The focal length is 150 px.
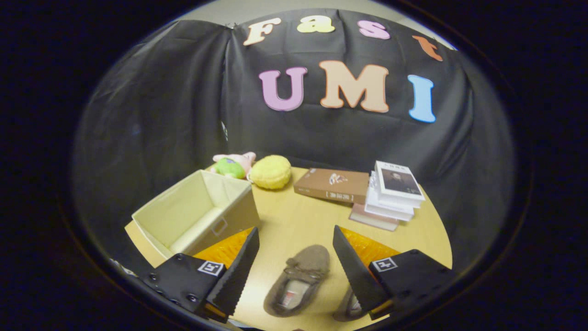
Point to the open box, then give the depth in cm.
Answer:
(195, 212), 38.6 cm

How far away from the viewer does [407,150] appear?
2.161 ft

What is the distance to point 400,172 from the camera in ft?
1.663

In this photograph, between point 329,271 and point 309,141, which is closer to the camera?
point 329,271

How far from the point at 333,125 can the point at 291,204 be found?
54.7cm

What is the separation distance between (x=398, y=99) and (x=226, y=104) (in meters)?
1.050

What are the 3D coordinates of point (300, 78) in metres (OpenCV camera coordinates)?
(0.017, -0.598, 0.700)

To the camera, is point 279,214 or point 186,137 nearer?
point 279,214

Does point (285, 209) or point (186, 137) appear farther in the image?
point (186, 137)

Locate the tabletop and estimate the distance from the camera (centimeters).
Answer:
(294, 220), 43.3 centimeters

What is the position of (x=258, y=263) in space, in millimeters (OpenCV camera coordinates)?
(-96, 258, 296)

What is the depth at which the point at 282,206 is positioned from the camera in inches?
19.33

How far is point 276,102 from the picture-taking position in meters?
0.827

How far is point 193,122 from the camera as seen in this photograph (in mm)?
696

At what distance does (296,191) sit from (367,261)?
480mm

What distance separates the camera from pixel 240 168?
607 millimetres

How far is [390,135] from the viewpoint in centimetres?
67.3

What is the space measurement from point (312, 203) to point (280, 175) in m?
0.162

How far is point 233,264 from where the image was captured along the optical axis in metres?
0.072
